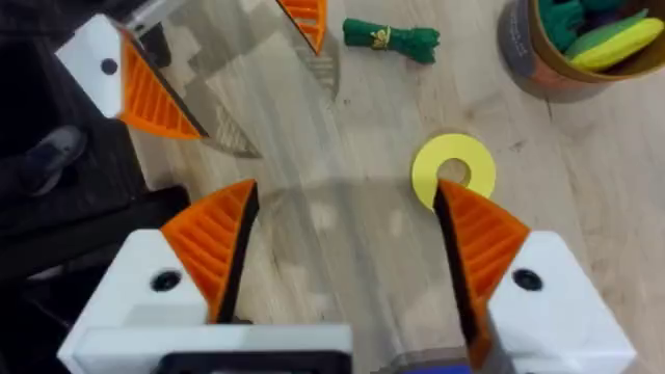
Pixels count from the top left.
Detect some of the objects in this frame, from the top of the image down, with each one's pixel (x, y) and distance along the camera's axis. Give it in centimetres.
1. green vegetable bundle: [418, 44]; 38.8 cm
2. round container: [526, 48]; 34.8 cm
3. yellow ring: [437, 151]; 40.2 cm

